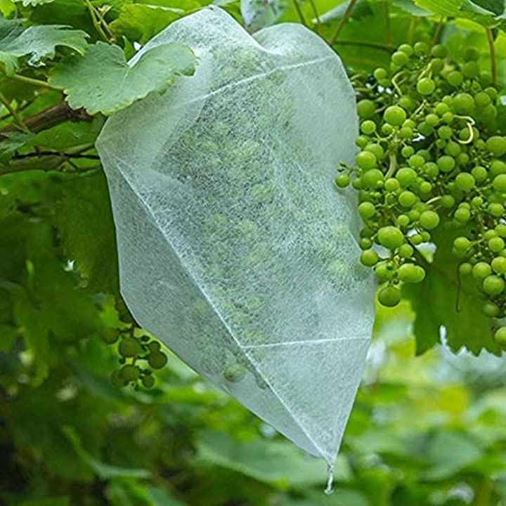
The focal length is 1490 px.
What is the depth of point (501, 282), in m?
0.953
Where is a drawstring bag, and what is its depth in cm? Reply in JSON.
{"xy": [249, 222], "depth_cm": 92.7}
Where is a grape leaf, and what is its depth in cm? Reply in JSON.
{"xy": [119, 76], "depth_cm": 90.8}
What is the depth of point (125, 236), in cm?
93.0
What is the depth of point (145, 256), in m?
0.926
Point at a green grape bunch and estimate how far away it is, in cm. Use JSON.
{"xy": [135, 358], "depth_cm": 108.3}
